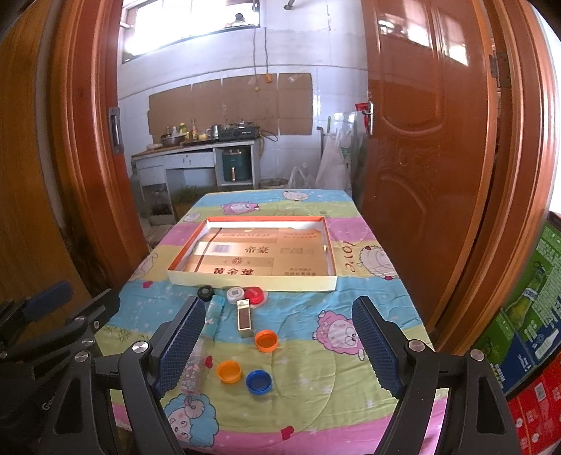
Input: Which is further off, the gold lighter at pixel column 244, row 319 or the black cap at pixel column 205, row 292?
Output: The black cap
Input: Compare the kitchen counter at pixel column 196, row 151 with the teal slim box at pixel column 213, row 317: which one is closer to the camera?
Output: The teal slim box
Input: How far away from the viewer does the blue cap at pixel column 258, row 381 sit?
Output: 22.3 centimetres
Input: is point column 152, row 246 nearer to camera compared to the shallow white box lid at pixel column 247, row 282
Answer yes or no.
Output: No
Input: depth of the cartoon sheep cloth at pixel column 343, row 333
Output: 28.9 centimetres
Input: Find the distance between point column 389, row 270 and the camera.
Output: 40.8 centimetres
